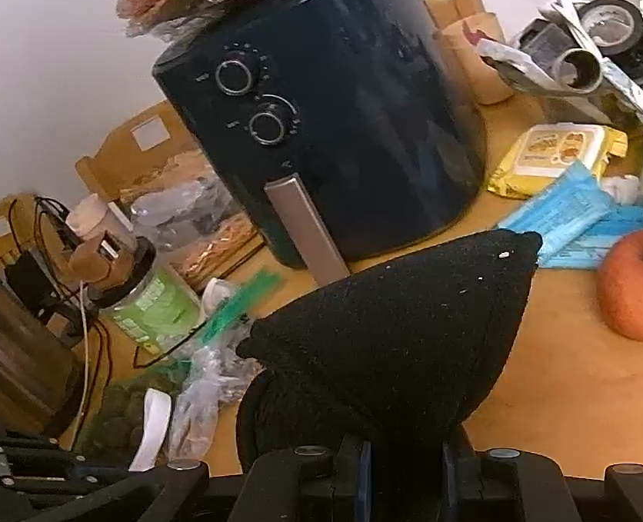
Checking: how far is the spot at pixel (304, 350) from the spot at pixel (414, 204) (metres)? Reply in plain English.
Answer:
Measured point to point, the spot at pixel (304, 350) and the spot at pixel (414, 204) are 0.416 metres apart.
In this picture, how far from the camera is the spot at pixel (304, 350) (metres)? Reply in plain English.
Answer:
The distance from the camera to the spot at pixel (304, 350) is 0.120 metres.
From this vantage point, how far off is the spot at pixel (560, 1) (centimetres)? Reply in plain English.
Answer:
The spot at pixel (560, 1) appears at a camera distance of 43.6 centimetres.
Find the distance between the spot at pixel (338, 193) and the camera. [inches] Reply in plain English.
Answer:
The spot at pixel (338, 193) appears at a camera distance of 20.0 inches.
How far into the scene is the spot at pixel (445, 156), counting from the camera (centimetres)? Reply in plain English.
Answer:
The spot at pixel (445, 156) sits 51.5 centimetres from the camera.
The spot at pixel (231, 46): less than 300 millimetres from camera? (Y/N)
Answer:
N
